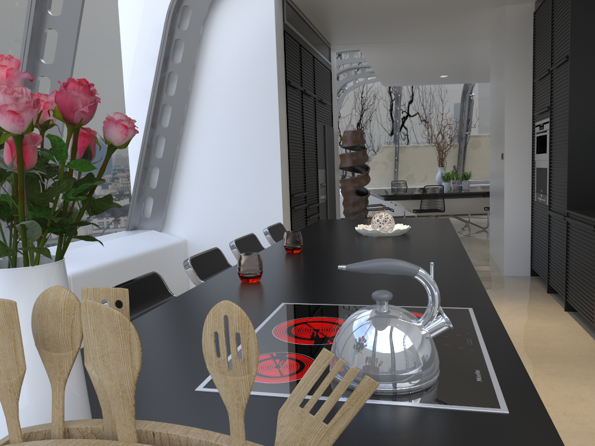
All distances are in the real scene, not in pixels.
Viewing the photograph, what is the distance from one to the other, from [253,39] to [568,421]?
3.75m

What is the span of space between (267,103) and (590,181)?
2.77 meters

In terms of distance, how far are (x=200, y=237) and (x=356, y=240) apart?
2388 millimetres

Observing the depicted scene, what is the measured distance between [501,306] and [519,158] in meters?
1.87

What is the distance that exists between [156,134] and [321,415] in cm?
470

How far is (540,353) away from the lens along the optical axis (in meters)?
3.39

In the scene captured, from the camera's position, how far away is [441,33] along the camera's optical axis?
21.4ft

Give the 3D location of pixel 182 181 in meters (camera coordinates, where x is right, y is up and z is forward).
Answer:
(-1.10, 0.40, 4.93)

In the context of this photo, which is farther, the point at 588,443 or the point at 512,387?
the point at 588,443

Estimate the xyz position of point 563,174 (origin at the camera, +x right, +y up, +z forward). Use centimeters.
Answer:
(225, 41, 434)

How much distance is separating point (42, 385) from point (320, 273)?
4.47 ft

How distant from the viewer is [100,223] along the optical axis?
14.8 feet

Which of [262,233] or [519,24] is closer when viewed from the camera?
[262,233]

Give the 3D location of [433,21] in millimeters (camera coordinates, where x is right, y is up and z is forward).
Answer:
(1567, 2325, 5951)

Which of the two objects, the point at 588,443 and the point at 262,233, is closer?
the point at 588,443

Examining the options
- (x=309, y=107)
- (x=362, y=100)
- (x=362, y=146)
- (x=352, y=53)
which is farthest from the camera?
(x=362, y=100)

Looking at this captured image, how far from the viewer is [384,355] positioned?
0.95 metres

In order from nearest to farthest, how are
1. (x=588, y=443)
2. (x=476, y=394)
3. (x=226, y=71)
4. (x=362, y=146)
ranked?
(x=476, y=394), (x=588, y=443), (x=226, y=71), (x=362, y=146)

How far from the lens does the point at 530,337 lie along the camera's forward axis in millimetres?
3708

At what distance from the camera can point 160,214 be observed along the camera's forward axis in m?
4.93

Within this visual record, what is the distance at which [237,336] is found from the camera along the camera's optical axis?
1298 millimetres

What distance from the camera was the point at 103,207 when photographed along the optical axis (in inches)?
33.6

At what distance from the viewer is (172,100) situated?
4.76 metres
